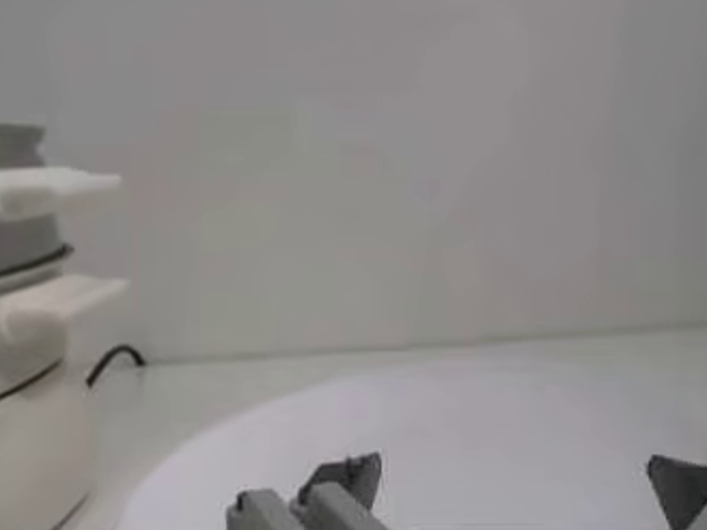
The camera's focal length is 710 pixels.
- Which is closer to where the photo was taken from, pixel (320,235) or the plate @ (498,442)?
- That would be the plate @ (498,442).
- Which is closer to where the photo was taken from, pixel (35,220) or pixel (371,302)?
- That would be pixel (35,220).
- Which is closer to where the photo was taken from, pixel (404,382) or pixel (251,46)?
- That would be pixel (404,382).
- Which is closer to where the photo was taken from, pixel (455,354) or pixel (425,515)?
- That would be pixel (425,515).
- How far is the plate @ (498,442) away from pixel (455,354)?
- It's about 20.8 centimeters.
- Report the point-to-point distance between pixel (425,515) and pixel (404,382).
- Straight line: 15.6 centimeters.
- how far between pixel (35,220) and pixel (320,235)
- I get 29.5 centimeters.
